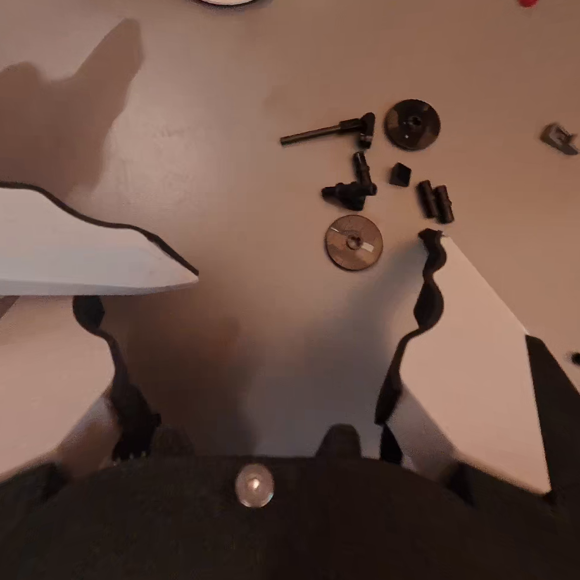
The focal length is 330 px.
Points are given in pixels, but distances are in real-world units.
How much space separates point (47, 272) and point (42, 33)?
0.486 ft

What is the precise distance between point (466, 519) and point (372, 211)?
0.376ft

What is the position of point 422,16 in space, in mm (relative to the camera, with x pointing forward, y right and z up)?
(151, 62, 131)

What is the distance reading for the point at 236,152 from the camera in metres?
0.14

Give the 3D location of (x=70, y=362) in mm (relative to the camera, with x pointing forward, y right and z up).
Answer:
(70, -48, -15)

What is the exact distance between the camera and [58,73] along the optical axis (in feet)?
0.44

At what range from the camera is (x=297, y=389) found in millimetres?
139

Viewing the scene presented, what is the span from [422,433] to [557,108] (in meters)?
0.17

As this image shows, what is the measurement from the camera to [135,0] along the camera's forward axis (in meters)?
0.14

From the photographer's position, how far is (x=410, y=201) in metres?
0.15

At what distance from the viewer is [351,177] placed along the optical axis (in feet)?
0.48

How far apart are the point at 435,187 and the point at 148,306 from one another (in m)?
0.13

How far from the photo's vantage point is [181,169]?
5.47 inches

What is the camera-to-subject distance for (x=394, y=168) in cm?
14.3

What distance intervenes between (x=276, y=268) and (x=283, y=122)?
6.7 centimetres

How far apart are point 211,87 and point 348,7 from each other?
7.7cm

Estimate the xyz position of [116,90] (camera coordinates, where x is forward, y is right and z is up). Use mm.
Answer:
(138, -80, 93)

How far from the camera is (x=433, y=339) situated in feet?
0.28
